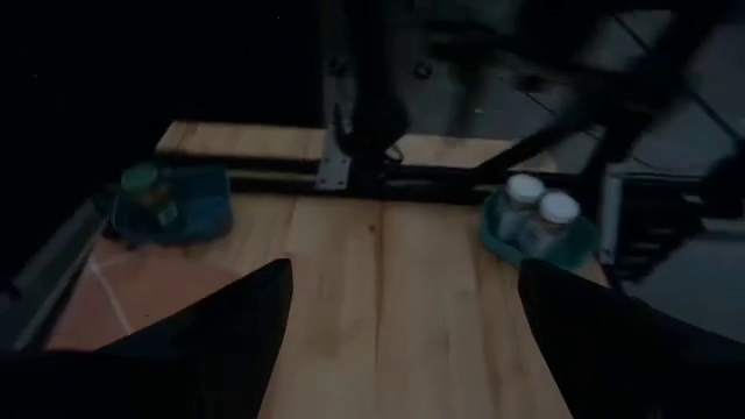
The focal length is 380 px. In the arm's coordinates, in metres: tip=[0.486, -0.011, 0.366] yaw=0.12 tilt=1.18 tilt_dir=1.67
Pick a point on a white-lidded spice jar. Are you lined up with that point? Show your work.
White-lidded spice jar: pixel (547, 225)
Going straight down, the gripper lands: below the picture
Offset right in the picture ~ 0.229 m
Offset up in the picture ~ 0.290 m
Picture right, in the arm's axes = (cos(yaw), sin(yaw)) = (cos(0.12), sin(0.12)) = (0.993, 0.120)
Picture up, in the arm's axes = (-sin(yaw), cos(yaw)) = (-0.120, 0.993)
Move = offset right * picture right + offset up * picture up = 0.229 * (0.993, 0.120) + 0.290 * (-0.120, 0.993) = (0.193, 0.315) m
Target = tip + move = (0.486, -0.011) + (0.193, 0.315) = (0.679, 0.304) m
Distance to move = sqrt(0.193**2 + 0.315**2) = 0.369 m
Lined up (within 0.02 m)? 0.369 >= 0.02, so no
